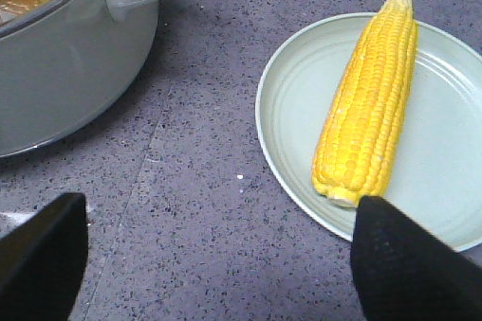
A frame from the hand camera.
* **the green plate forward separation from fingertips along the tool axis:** 7.8 inches
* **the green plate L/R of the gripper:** Right
